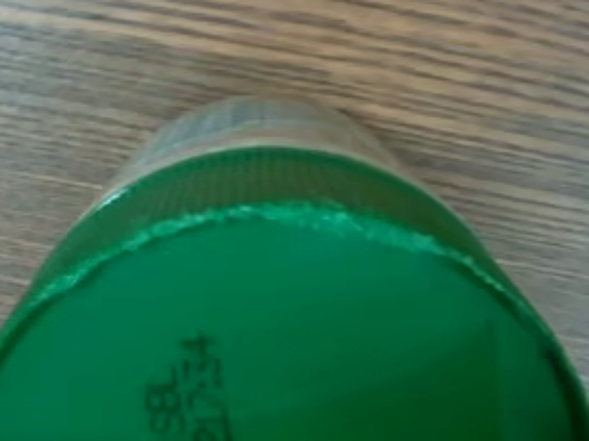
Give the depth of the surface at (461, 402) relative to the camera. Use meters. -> Approx. 0.07 m
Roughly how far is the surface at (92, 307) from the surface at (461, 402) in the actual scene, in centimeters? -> Approx. 4 cm
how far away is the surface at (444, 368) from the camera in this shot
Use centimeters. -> Approx. 7 cm
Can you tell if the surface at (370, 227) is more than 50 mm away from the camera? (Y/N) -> Y
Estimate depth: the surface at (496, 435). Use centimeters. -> Approx. 7 cm
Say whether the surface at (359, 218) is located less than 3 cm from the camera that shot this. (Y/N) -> N
